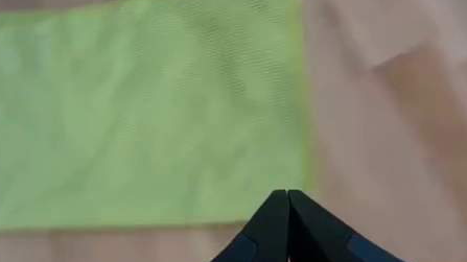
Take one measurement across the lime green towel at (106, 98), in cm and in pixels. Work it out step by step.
Actual size: about 15.0 cm
Edges: (101, 6), (115, 225)
Size in the image = sqrt((115 - 101)^2 + (225 - 6)^2) = 219 px
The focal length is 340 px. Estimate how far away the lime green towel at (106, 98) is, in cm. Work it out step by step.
Distance from the camera = focal length * actual size / size in the image = 340 * 15.0 / 219 = 23.3 cm
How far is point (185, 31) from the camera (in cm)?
22.2
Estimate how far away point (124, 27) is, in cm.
22.9
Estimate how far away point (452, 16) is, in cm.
20.0
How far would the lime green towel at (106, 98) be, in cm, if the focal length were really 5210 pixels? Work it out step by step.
Distance from the camera = focal length * actual size / size in the image = 5210 * 15.0 / 219 = 356.8 cm
